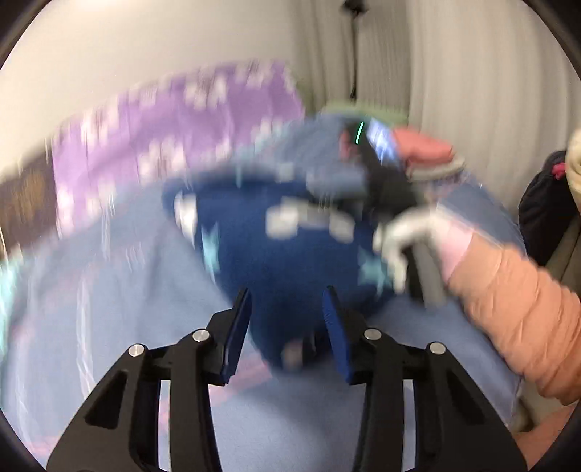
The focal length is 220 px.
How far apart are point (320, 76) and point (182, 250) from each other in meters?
1.52

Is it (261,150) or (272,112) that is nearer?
(261,150)

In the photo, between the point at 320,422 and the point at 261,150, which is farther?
the point at 261,150

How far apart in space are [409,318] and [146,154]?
1112mm

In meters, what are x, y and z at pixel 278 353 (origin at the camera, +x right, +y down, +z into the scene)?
(-0.008, 0.094, 0.163)

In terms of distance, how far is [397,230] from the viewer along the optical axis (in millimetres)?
195

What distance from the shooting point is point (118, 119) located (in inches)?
29.09

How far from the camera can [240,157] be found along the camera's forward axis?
33.28 inches

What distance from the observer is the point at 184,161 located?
923 mm

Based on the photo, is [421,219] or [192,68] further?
[192,68]

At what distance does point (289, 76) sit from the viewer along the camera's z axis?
1154 mm

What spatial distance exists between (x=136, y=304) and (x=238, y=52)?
1460 mm

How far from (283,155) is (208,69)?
2.537 feet

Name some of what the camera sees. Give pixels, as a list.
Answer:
- peach sleeve (508, 291)

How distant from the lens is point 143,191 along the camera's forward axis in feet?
2.01

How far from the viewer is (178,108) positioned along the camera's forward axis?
884 mm

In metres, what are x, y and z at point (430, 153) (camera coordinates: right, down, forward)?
(0.308, -0.180, 0.393)

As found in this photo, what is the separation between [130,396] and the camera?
0.04m
